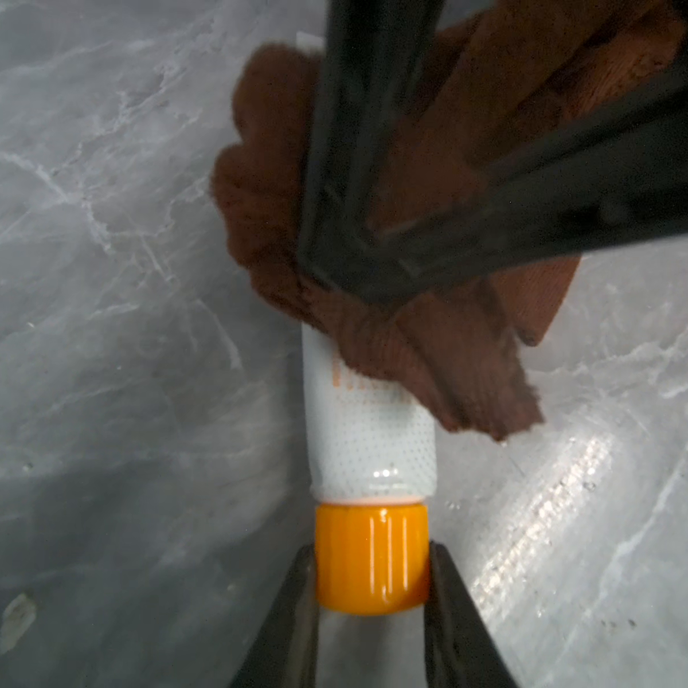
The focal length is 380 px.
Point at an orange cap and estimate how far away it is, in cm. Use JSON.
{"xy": [372, 540], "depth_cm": 8.7}
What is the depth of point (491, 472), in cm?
11.9
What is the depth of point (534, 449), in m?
0.12
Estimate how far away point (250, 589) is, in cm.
10.9
